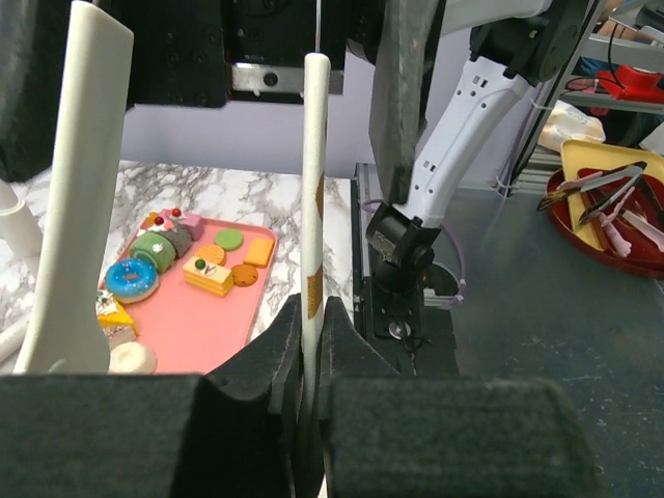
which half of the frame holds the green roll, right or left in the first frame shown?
left

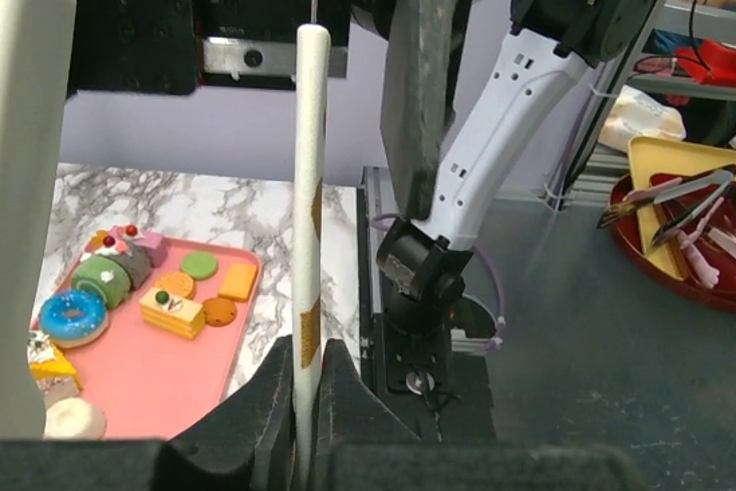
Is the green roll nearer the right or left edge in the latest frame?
left

